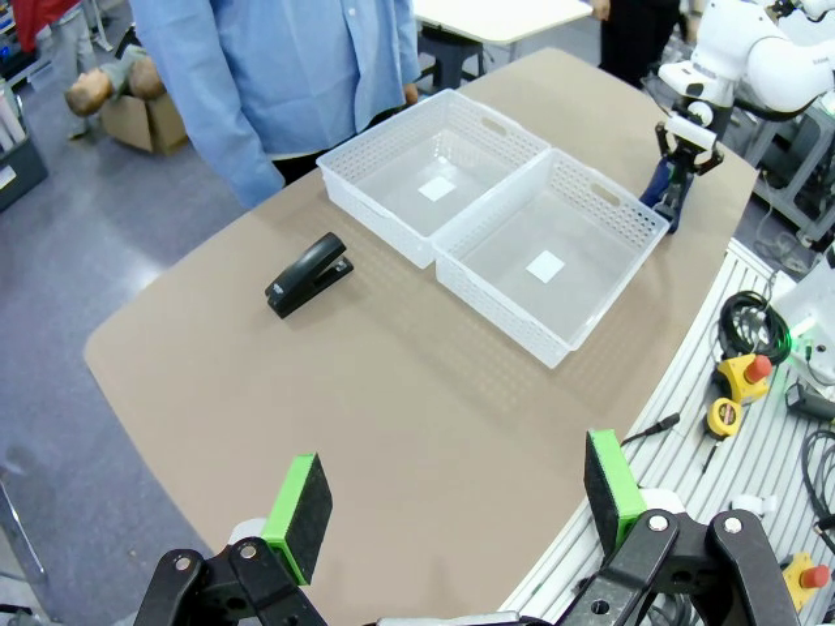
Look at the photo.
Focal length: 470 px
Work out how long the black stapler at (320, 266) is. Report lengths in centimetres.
11.7 centimetres

